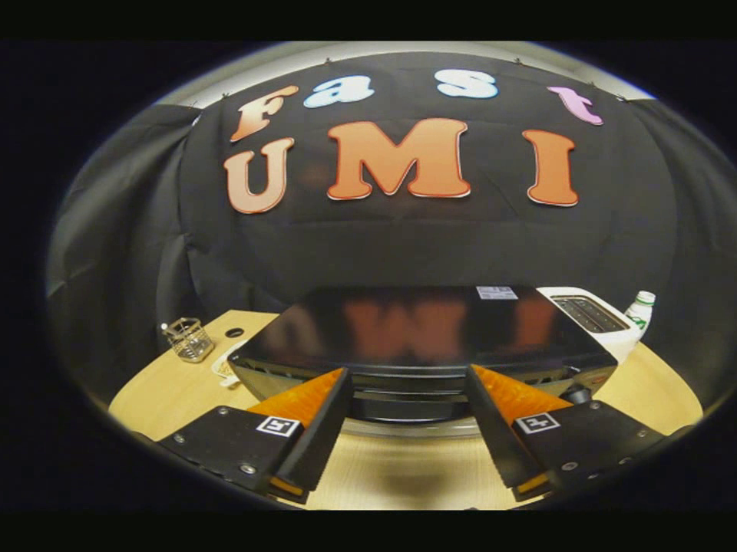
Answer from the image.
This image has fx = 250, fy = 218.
What distance separates the surface at column 480, row 113 from the camera? No need to be exact. Don't use digits. -> fifty-five centimetres
Along the viewing direction, how far away is the surface at column 462, row 437? No need to be exact. Don't use digits. -> twenty-seven centimetres
I want the depth gap: how far behind the surface at column 504, row 166 is the surface at column 296, row 172? No need to be exact. Don't use digits. -> sixteen centimetres
